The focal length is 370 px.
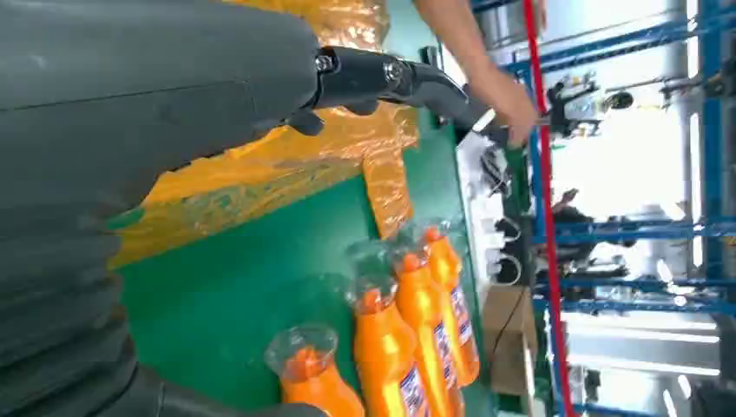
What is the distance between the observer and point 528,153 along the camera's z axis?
2346 millimetres

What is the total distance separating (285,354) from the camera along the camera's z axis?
316mm

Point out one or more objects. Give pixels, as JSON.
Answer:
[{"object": "yellow sheet", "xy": [286, 166]}]

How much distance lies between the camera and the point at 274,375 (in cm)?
33.1

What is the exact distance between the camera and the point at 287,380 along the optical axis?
0.309 meters
